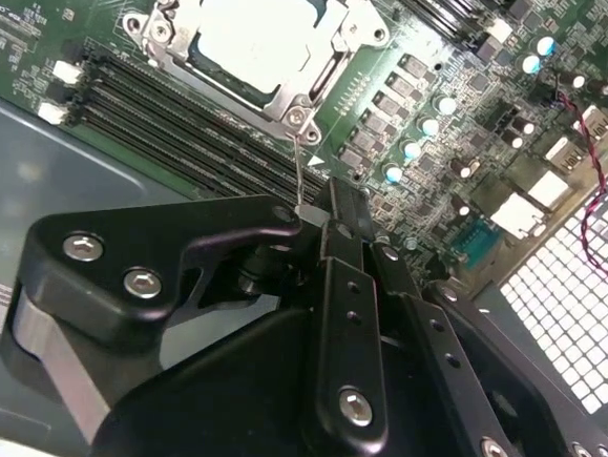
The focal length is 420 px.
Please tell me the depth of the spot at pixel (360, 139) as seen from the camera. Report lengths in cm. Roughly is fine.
21cm
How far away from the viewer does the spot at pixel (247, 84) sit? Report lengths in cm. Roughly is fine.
19cm
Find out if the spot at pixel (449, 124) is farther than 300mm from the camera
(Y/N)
N
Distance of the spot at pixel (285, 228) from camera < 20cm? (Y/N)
Y
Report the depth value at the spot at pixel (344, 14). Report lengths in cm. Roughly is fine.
18cm
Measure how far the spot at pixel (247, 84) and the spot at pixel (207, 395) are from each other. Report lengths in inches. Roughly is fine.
6in
